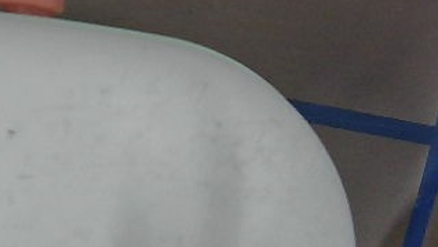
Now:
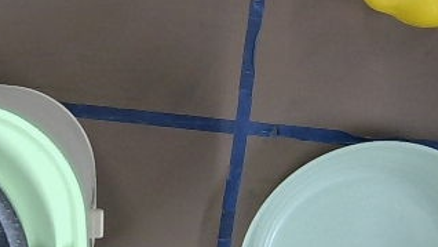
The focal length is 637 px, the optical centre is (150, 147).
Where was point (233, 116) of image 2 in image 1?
[433, 120]
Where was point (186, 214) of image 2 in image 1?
out of view
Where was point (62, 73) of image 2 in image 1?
[203, 42]
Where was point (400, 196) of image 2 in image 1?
out of view
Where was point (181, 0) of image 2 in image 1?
out of view
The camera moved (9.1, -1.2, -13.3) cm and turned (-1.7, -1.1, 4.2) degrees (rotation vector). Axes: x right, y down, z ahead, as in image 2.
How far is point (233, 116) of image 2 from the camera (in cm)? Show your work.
Same point in image 1: (433, 120)
Lens distortion: small
Without the rotation = (433, 120) rotated by (1.7, 1.1, -4.2) degrees = (445, 79)
Disparity in x = 445 - 233 = 212 px
Pixels from centre = 445 - 150 = 295 px
Depth = (focal length * move right - pixels from centre * move ahead) / disparity = (637 * 9.1 - 295 * (-13.3)) / 212 = (5796.7 - (-3923.5)) / 212 = 9720.2 / 212 = 45.9 cm
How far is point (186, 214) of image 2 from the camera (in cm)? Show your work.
Same point in image 1: out of view, so can't triangulate
Depth by eye: about 47.2 cm
